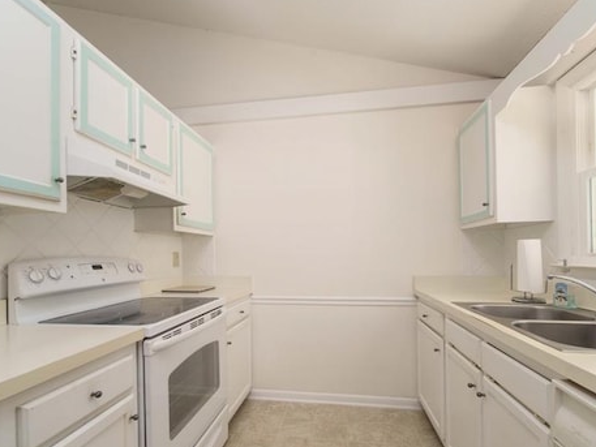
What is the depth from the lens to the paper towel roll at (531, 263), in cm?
157.7
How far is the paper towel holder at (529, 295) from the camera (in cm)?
169.7
